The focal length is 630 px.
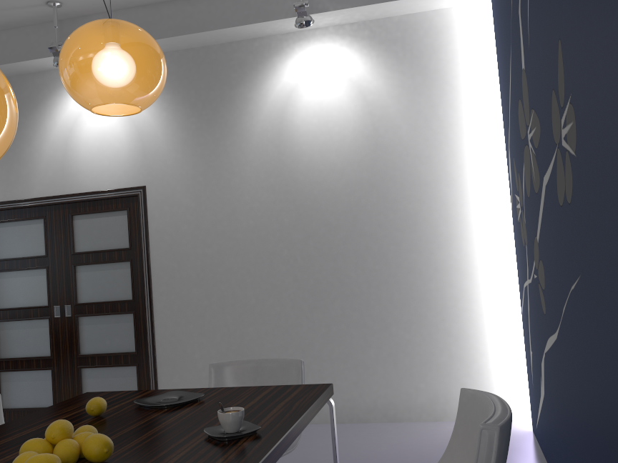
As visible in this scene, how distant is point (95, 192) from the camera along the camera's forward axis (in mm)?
5570

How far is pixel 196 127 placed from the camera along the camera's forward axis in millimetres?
5391

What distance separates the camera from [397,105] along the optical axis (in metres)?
5.02

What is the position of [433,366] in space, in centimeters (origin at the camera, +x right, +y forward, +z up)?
(96, 489, -104)

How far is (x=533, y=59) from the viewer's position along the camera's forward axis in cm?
289

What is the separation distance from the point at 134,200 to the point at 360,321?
222 centimetres

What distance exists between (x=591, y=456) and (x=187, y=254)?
372 cm

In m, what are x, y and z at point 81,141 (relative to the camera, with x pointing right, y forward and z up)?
(-2.02, 5.63, 0.80)

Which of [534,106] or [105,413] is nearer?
[105,413]

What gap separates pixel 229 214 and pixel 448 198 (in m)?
1.79

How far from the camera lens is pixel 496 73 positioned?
4861 millimetres

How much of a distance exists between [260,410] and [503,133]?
11.1 feet

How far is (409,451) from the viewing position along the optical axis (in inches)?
165

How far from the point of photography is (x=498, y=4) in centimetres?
415

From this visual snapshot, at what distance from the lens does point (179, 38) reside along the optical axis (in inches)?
204

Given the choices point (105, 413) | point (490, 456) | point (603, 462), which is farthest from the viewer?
point (105, 413)

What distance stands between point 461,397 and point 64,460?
4.25ft

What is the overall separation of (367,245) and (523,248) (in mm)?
1370

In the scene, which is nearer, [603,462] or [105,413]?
[603,462]

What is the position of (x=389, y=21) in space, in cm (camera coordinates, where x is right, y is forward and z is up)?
(64, 506, 168)

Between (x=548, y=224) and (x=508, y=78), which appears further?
(x=508, y=78)

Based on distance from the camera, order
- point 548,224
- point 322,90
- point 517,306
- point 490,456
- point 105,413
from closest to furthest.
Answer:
point 490,456
point 105,413
point 548,224
point 517,306
point 322,90

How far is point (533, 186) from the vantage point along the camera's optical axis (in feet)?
10.7
